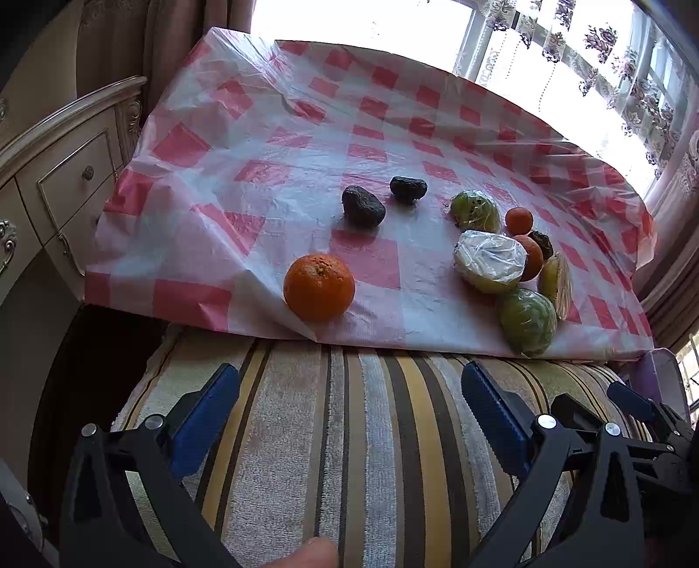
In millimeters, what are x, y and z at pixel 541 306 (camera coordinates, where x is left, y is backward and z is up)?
(-144, -167, -13)

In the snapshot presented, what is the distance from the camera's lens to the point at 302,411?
0.386 ft

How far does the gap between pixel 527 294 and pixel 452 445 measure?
134mm

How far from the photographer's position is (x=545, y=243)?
265 millimetres

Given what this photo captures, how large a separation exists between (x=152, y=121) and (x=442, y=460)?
38.2 cm

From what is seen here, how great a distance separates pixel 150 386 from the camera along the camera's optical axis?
114 millimetres

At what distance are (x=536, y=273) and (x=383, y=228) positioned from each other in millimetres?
151

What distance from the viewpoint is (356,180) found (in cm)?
28.6

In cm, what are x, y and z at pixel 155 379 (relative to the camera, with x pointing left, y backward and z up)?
(11.2, -11.9, -5.1)

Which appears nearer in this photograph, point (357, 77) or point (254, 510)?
point (254, 510)

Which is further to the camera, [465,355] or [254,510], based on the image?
[465,355]

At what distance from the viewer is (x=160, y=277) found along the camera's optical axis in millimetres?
132

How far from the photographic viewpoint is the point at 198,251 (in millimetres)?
142

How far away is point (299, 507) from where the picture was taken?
77 mm

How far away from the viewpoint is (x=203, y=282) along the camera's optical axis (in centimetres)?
13.2

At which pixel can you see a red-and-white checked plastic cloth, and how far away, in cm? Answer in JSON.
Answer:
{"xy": [271, 144], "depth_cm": 31.3}

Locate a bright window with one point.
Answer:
(568, 65)

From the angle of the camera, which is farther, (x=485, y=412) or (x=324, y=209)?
(x=324, y=209)
